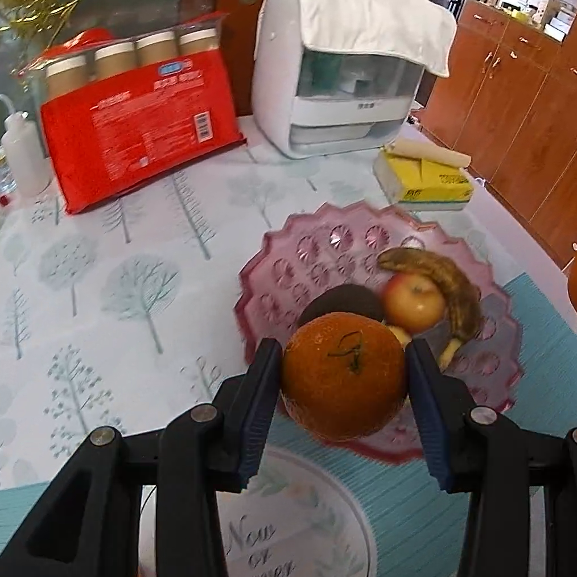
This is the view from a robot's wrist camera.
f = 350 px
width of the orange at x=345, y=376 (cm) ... 3.9
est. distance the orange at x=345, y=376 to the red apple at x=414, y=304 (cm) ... 24.2
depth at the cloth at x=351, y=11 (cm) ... 37.0
